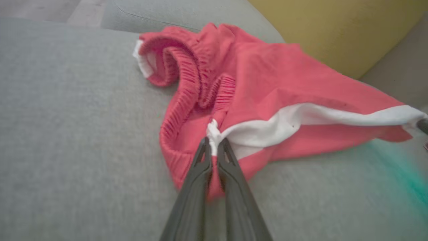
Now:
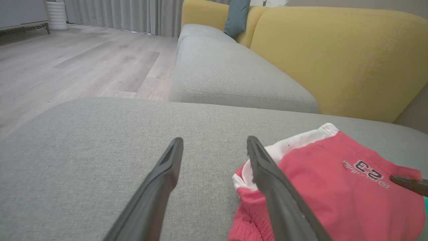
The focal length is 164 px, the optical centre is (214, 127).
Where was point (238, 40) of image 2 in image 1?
out of view
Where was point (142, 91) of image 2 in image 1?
[75, 22]
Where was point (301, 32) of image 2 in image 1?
out of view
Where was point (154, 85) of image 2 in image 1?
[92, 15]
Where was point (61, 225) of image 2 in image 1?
out of view
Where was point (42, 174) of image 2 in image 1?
out of view
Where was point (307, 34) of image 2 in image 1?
out of view
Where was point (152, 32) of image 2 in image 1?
out of view
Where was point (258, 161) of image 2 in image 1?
on the gripper
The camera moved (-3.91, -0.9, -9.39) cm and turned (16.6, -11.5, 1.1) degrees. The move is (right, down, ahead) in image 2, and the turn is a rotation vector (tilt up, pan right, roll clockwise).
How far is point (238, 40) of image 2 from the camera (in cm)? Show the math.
Same point in image 1: out of view, so can't triangulate
Depth by eye ≈ 170.4 cm
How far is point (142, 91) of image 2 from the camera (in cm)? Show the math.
Same point in image 1: (75, 22)
Lens distortion: too large to triangulate
Depth by eye ≈ 115.5 cm
